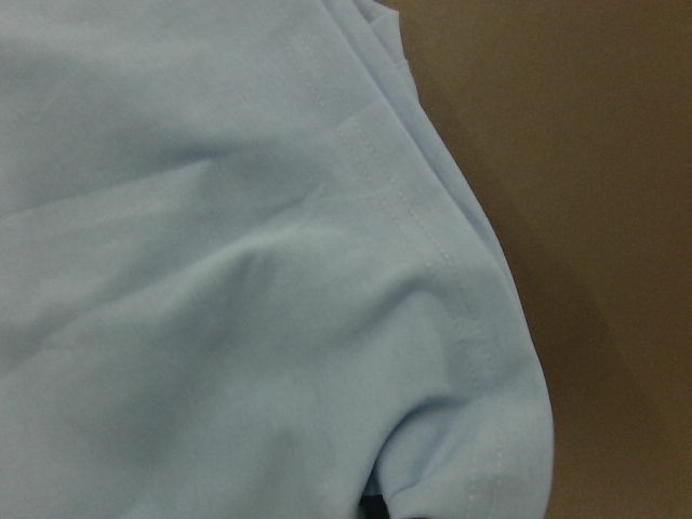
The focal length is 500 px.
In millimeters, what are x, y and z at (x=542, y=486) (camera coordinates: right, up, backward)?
(62, -72, -158)

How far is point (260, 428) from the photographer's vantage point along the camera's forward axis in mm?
170

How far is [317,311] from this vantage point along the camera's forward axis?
0.564 feet

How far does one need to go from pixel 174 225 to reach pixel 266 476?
3.58 inches

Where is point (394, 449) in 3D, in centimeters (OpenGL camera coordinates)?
(1.5, -6.2, -16.3)

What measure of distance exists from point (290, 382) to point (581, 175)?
0.12 meters

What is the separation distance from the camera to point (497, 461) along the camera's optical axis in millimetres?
156

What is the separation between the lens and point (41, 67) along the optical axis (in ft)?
0.59

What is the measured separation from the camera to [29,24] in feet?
0.59

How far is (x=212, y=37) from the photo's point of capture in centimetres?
18.1

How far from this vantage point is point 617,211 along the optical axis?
17.3cm

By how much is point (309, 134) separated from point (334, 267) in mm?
48

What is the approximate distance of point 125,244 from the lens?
17.5cm

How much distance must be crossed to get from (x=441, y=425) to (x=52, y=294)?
0.14 metres

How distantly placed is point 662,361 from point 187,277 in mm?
165

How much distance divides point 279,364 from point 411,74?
0.11 meters

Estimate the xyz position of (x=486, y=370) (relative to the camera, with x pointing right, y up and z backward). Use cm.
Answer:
(4.6, -3.7, -16.7)

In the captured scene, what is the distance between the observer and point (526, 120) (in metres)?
0.18
